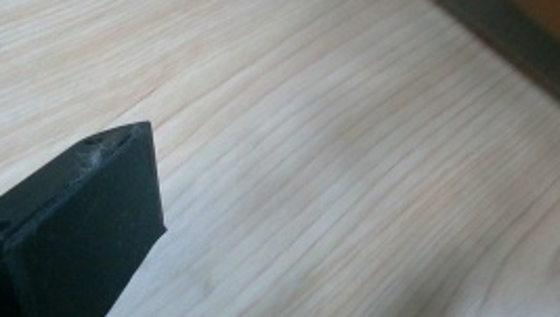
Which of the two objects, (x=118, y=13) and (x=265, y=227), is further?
(x=118, y=13)

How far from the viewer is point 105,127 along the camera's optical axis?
0.165m

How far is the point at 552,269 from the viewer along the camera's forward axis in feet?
0.436

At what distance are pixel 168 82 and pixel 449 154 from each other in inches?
4.13

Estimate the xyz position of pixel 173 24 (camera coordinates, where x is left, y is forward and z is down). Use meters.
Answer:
(0.042, 0.185, -0.054)

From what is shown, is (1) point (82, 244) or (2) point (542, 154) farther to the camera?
(2) point (542, 154)

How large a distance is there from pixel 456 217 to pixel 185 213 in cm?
8.6

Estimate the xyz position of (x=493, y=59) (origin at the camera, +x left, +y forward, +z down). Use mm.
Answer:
(-85, 170, -39)

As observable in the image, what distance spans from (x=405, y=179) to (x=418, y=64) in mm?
50

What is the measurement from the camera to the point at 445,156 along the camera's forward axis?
0.152 m

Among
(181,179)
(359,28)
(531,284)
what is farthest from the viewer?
(359,28)

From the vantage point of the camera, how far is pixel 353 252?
0.140 m

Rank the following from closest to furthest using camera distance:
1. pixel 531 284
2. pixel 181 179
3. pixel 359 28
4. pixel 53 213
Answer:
1. pixel 53 213
2. pixel 531 284
3. pixel 181 179
4. pixel 359 28

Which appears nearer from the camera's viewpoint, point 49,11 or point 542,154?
point 542,154

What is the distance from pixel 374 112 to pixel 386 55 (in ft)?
0.090

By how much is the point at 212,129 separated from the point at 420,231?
0.078m

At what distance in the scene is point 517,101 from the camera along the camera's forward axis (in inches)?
6.32

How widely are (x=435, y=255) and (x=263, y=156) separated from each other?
0.064 m

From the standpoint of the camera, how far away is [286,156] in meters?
0.156

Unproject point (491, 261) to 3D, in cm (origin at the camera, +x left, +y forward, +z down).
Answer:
(-6.5, 13.5, 3.2)

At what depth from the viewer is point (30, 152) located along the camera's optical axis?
0.162 m

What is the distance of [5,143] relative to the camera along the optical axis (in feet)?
0.537

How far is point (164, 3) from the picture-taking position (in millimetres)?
190
